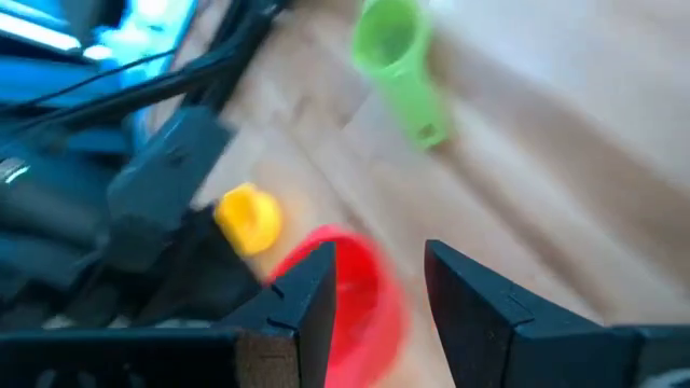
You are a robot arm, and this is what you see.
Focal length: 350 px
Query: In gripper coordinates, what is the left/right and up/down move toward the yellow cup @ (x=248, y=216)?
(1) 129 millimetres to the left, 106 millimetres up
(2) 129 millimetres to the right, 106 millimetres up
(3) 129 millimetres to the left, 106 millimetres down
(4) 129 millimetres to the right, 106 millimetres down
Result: (3)
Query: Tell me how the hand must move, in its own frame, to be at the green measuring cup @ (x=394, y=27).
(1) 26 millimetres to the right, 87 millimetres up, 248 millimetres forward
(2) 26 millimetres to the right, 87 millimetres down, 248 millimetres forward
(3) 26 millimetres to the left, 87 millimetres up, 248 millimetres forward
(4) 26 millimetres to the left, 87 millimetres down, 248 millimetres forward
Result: (1)
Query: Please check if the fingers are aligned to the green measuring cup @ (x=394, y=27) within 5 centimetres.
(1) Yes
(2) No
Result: (2)
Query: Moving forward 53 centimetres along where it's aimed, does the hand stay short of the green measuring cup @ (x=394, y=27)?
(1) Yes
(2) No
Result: (2)
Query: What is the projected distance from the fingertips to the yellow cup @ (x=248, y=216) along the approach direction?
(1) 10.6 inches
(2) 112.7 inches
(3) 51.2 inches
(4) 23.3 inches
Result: (1)
